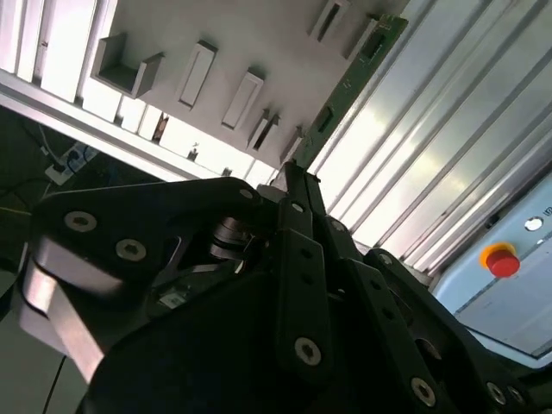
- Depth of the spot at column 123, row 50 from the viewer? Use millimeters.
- 298mm.
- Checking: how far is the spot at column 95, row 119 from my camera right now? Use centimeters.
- 33.9cm.
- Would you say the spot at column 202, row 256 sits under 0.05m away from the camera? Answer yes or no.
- No.
